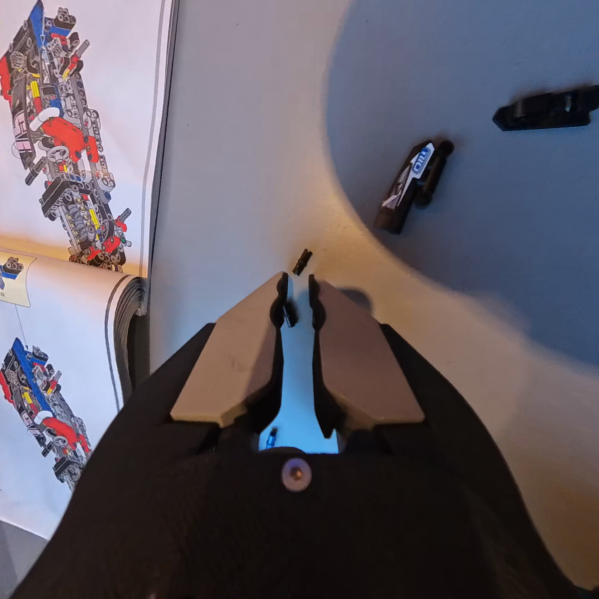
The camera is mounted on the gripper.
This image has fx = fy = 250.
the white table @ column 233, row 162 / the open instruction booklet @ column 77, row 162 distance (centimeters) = 10.7
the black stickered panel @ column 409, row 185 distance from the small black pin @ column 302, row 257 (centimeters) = 6.8
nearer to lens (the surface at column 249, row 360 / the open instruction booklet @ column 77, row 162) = surface at column 249, row 360
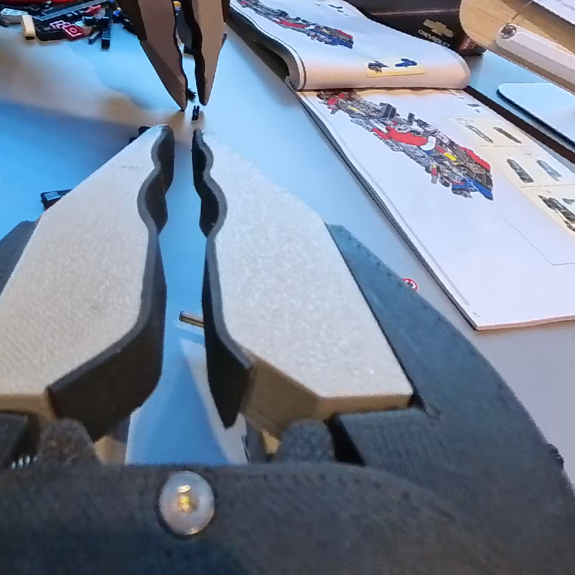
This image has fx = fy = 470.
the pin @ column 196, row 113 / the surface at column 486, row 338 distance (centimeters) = 23.4
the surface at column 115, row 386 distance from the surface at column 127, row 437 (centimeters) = 13.1
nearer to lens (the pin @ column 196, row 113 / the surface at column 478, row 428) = surface at column 478, row 428
